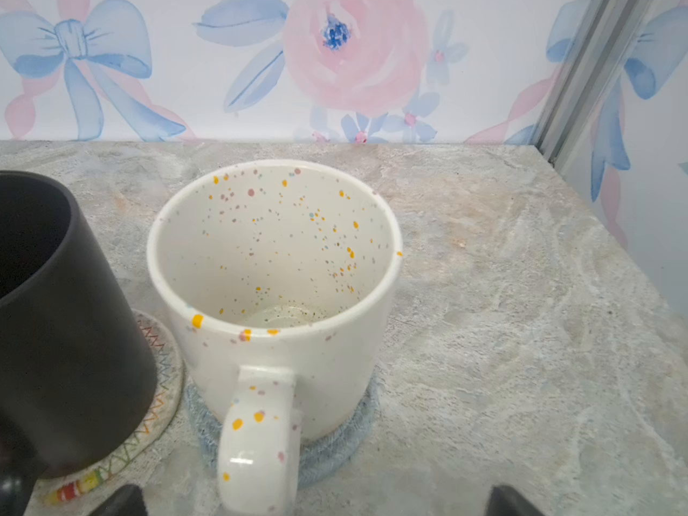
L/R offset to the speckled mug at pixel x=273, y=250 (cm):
left by 2.5
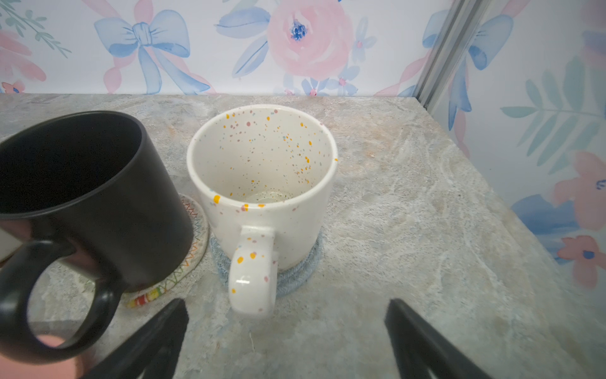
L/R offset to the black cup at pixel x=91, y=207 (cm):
left by 9.9
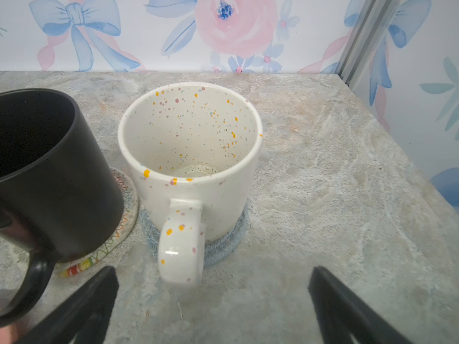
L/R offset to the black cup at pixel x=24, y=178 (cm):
left by 9.8
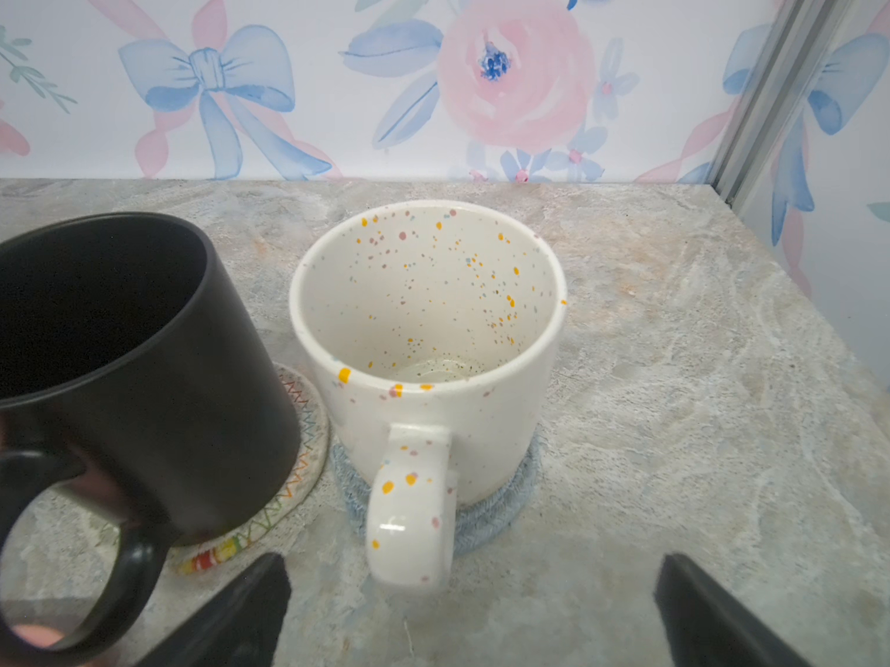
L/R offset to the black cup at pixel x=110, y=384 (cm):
left by 9.8
